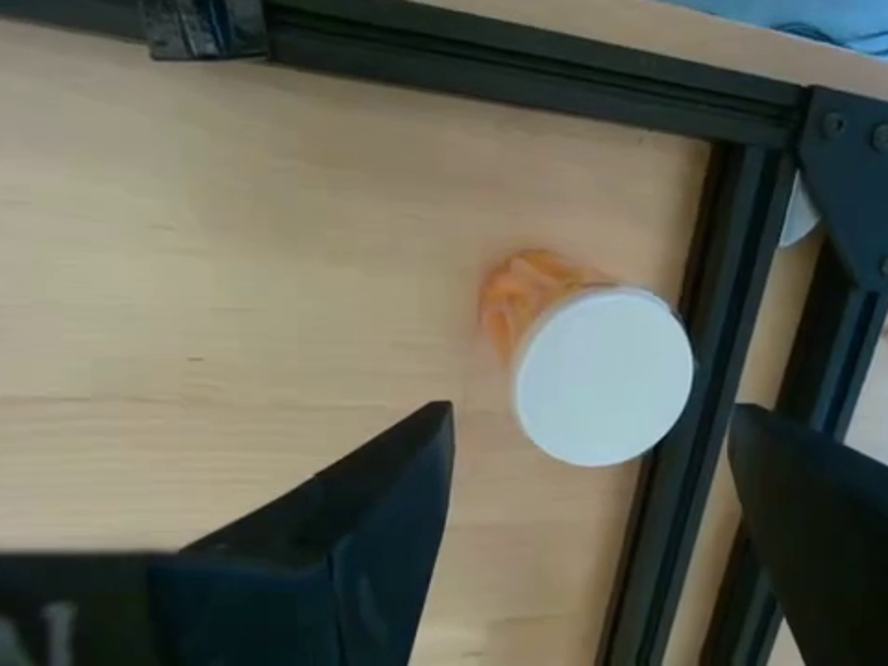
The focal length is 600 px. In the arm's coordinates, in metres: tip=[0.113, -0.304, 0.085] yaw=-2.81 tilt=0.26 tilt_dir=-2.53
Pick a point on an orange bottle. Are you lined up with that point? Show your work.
Orange bottle: pixel (594, 363)
Going straight down, the gripper lands at: (549, 373)
Error right in the image ≈ 0.011 m
Error up in the image ≈ 0.001 m
Image right, in the arm's axes = (cos(yaw), sin(yaw)) = (cos(-2.81), sin(-2.81)) = (-0.946, -0.326)
Image up, in the arm's axes = (-sin(yaw), cos(yaw)) = (0.326, -0.946)
Move = error right * image right + error up * image up = 0.011 * (-0.946, -0.326) + 0.001 * (0.326, -0.946) = (-0.010, -0.005) m
Goal = tip + move = (0.113, -0.304) + (-0.010, -0.005) = (0.103, -0.309) m
Length of the move = sqrt((-0.010)^2 + (-0.005)^2) = 0.011 m
Lined up (within 0.02 m)? 0.011 < 0.02, so yes
